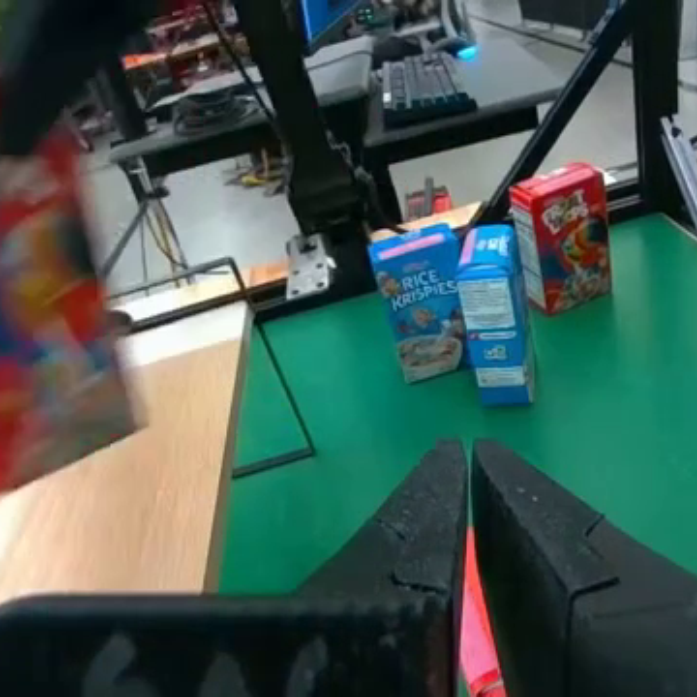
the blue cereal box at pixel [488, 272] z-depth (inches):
17.3
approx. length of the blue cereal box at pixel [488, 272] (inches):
5.5
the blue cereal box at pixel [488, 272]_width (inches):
1.9
